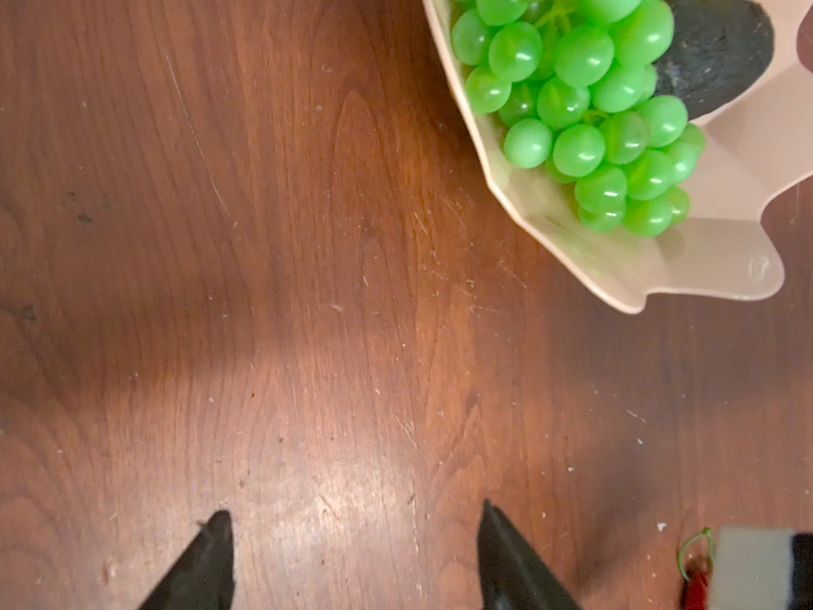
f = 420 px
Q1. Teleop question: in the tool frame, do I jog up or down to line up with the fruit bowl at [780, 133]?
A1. up

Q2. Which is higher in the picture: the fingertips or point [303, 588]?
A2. The fingertips.

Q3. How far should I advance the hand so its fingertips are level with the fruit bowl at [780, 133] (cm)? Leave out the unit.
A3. 16.3

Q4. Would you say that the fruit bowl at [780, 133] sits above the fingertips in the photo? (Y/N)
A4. Y.

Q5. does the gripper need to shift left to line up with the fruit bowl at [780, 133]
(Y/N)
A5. N.

